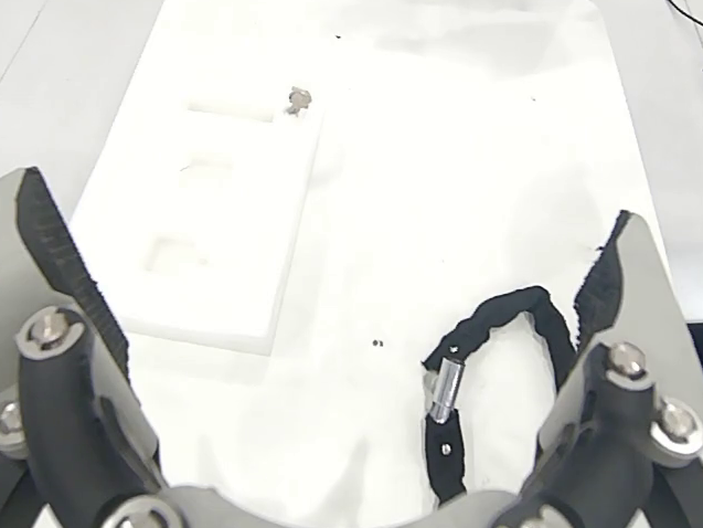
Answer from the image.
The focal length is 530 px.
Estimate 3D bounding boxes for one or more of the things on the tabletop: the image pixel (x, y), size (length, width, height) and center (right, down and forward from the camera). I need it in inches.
- white foam tray: [196, 245]; [13.8, 7.6, 1.7]; [-5.4, -3.7, 20.6] in

